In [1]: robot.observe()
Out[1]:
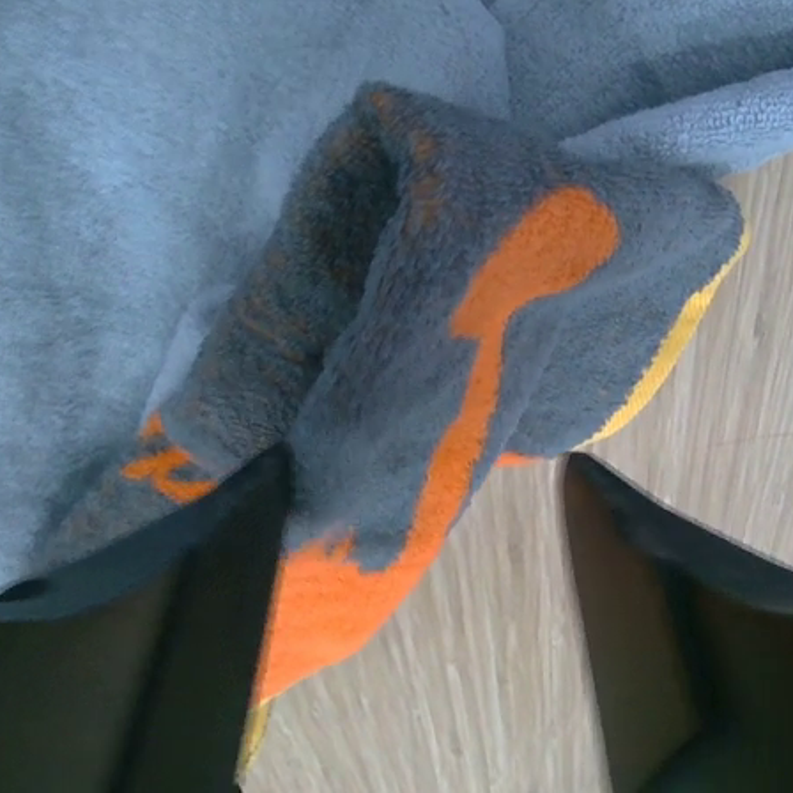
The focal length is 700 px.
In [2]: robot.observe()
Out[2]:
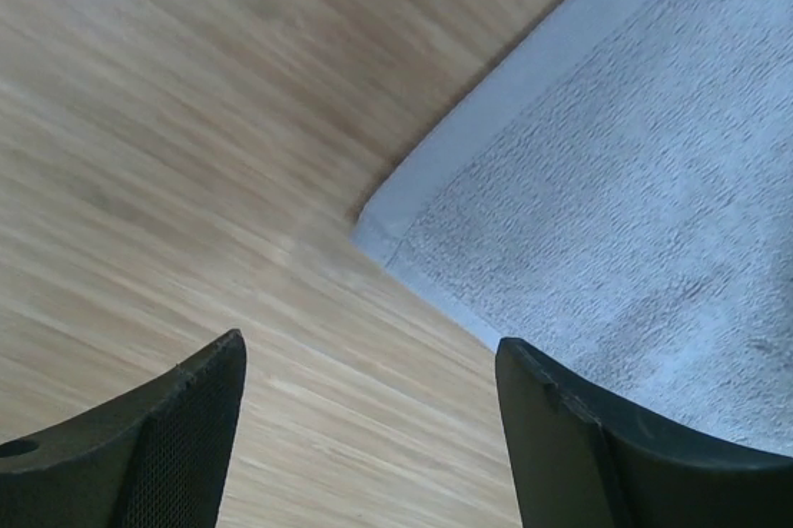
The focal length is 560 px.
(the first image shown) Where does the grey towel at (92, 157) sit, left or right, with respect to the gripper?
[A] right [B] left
B
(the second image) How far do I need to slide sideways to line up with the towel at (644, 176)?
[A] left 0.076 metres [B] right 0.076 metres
B
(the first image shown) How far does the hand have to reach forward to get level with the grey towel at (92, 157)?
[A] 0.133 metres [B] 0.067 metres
B
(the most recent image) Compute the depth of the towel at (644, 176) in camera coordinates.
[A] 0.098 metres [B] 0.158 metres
B
